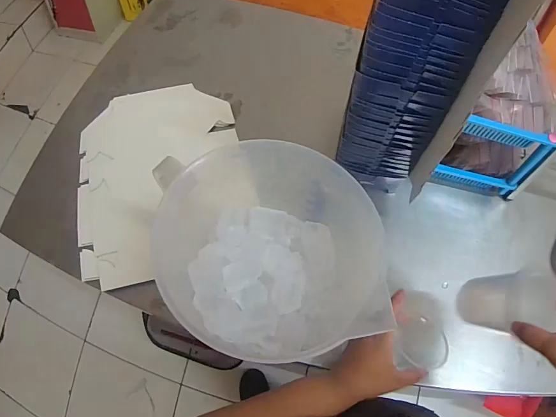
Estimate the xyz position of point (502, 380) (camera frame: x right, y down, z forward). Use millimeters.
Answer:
(337, 292, 510)

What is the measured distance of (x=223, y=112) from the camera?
69.9cm

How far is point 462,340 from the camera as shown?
530 mm

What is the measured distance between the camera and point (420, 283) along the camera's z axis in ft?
1.883

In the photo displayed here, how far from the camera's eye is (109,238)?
1.940ft

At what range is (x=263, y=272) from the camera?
42.5cm

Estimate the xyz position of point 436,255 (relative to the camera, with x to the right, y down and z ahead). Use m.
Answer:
(0.253, 0.082, 0.598)

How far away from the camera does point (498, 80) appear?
53.2 centimetres

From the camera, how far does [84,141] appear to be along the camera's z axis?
2.197 feet

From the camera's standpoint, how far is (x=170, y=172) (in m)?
0.376

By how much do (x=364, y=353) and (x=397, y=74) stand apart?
1.011 ft

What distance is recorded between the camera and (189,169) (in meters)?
0.358

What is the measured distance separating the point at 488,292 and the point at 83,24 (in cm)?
202.5

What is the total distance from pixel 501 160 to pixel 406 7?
0.399 meters

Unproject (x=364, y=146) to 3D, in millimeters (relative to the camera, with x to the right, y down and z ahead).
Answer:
(119, -86, 529)
